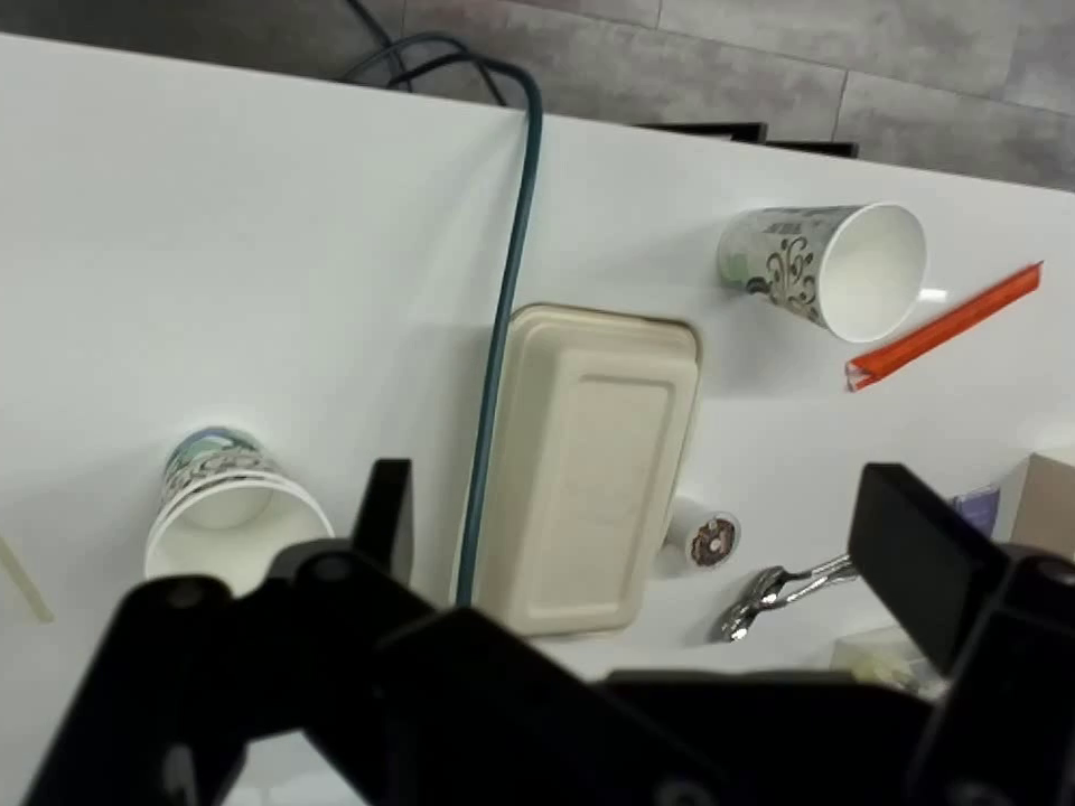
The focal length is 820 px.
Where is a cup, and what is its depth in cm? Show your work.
Position in the image: (831, 261)
Endpoints: (819, 208), (825, 328)
Size in pixels = √((825 - 819)² + (328 - 208)²) = 120 px
True size ≈ 7.7 cm
Depth = focal length · true size / size in pixels = 820 · 7.7 / 120 = 52.6 cm
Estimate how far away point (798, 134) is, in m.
1.61
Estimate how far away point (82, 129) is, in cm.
41.4
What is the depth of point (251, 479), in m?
0.37
